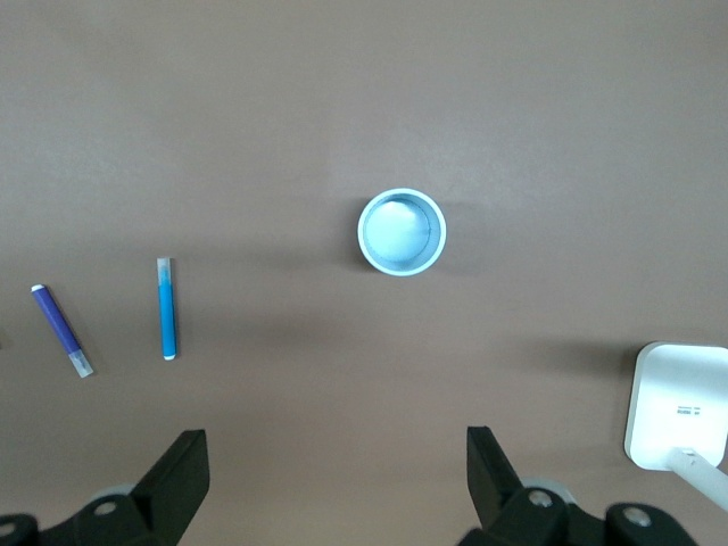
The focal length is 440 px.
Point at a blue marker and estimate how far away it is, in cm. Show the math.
Position in the image: (167, 309)
Endpoints: (163, 257), (169, 359)
Size in pixels = sqrt((169 - 163)^2 + (359 - 257)^2) = 102 px
Physical size: about 13.2 cm
Depth = focal length * physical size / size in pixels = 440 * 13.2 / 102 = 56.9 cm
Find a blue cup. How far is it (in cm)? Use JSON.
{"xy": [403, 232], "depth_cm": 54.2}
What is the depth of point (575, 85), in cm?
51.5
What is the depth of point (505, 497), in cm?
11.2
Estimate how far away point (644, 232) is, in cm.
53.8
